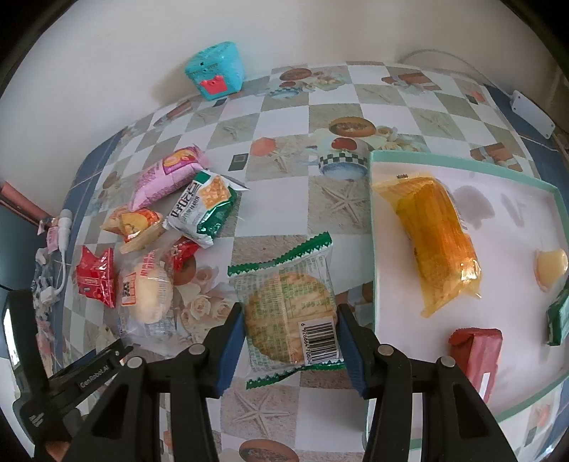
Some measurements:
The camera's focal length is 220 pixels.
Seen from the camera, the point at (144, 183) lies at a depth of 8in.
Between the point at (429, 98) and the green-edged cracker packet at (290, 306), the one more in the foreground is the green-edged cracker packet at (290, 306).
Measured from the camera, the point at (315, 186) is 8in away.
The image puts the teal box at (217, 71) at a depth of 9in.
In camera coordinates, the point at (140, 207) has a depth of 8in.
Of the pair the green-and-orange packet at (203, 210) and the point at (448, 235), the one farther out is the green-and-orange packet at (203, 210).
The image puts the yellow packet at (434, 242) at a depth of 5in.
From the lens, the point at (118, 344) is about 6in away.
